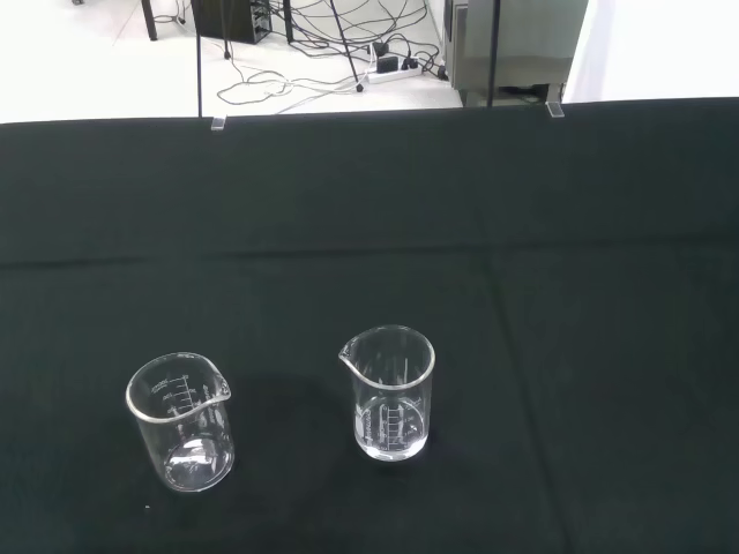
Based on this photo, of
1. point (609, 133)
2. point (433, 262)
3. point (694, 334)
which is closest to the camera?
point (694, 334)

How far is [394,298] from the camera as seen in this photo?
0.744m

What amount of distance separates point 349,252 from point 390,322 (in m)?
0.124

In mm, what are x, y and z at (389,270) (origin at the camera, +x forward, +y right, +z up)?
(779, 19, 8)

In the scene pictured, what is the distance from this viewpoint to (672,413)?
2.046 ft

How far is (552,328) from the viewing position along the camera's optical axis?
70.6 centimetres

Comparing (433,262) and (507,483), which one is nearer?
(507,483)

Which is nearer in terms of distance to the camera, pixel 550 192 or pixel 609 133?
pixel 550 192

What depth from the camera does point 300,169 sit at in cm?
94.4

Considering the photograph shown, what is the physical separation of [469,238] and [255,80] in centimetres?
202.9

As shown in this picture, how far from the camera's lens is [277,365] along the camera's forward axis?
2.212 feet

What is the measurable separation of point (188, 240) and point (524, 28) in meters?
1.576

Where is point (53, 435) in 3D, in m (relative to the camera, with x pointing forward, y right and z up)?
(0.617, -0.276, -0.137)

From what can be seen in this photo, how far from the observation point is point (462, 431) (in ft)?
2.007

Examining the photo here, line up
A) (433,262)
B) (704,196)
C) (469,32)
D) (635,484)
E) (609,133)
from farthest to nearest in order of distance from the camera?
(469,32), (609,133), (704,196), (433,262), (635,484)

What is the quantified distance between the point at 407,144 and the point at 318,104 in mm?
1591

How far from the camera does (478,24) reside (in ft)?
6.864

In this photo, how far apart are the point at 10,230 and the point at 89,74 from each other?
81.48 inches

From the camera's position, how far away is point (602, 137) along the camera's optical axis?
993 millimetres

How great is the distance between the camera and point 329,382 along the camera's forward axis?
657 mm

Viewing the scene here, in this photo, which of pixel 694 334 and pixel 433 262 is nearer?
pixel 694 334

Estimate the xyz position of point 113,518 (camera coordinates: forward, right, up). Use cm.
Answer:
(55.5, -20.2, -18.8)

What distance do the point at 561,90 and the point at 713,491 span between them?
188.0cm
